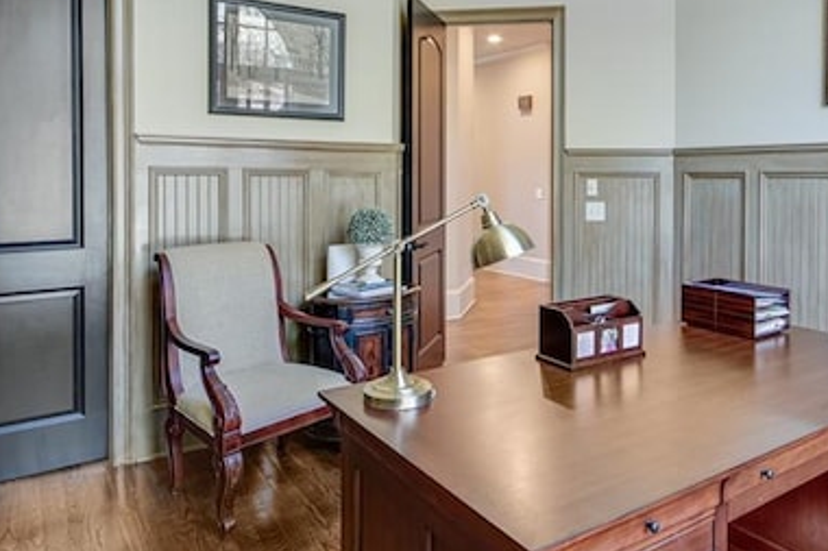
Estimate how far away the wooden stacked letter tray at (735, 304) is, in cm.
214.8
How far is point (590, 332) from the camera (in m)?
1.815
